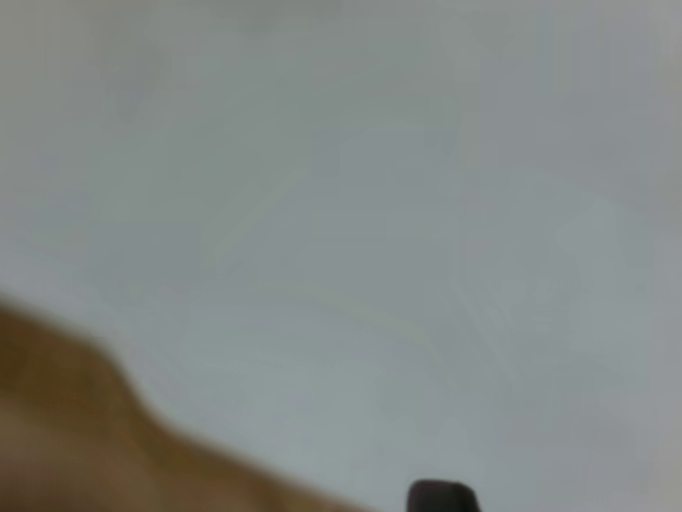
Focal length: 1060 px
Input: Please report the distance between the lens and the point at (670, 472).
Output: 20.5 in
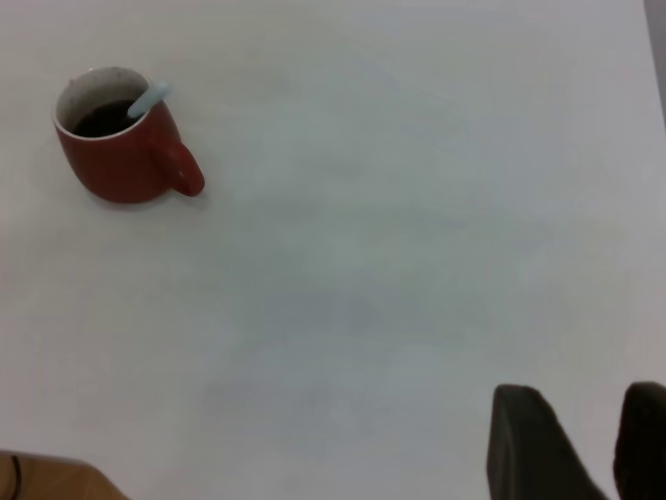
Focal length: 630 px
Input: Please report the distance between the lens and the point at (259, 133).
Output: 24.4 in
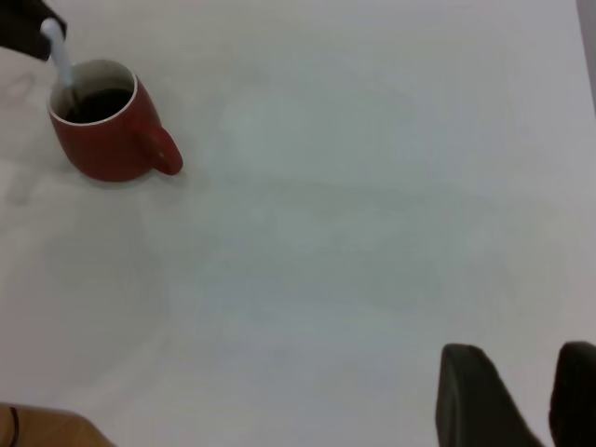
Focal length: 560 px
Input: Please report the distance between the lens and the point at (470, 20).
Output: 27.6 in
